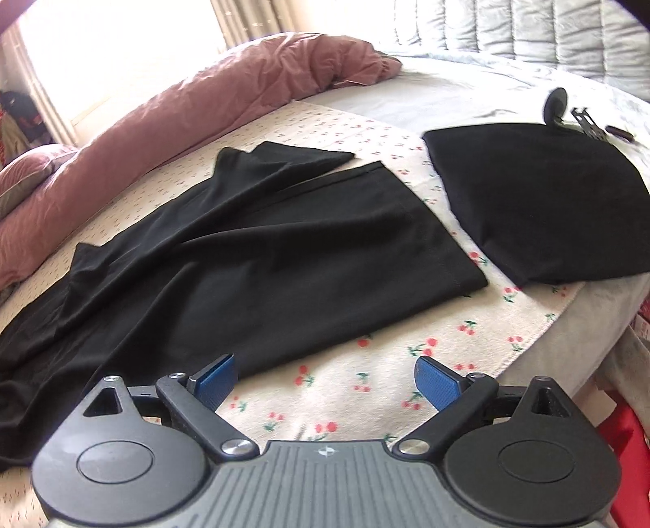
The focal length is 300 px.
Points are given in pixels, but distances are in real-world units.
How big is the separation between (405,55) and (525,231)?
1.088 meters

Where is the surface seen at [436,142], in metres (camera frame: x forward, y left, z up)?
(0.290, -0.119, 0.158)

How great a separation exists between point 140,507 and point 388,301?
0.608ft

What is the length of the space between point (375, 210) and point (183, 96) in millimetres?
665

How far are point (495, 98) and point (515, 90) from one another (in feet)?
0.361

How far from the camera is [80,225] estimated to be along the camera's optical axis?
572mm

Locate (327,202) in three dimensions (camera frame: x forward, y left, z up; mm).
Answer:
(303, 1, 86)

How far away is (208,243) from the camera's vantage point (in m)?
0.290

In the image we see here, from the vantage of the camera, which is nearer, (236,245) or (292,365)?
(292,365)

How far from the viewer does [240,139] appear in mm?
604

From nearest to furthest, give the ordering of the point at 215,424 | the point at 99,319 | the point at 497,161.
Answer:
1. the point at 215,424
2. the point at 497,161
3. the point at 99,319

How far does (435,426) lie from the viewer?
0.063 meters

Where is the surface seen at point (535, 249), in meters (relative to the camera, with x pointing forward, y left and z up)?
(0.182, -0.151, 0.027)

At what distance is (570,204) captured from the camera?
0.190 m

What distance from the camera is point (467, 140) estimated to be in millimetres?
273

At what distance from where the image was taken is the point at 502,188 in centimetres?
21.9

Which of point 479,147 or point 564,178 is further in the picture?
point 479,147

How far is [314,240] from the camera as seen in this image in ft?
0.840

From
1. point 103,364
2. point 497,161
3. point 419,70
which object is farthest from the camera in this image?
point 419,70

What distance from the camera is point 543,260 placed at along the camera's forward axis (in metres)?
0.174

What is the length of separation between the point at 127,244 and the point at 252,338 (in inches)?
12.28

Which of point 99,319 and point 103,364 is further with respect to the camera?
point 99,319

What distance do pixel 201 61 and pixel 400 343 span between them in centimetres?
265.9
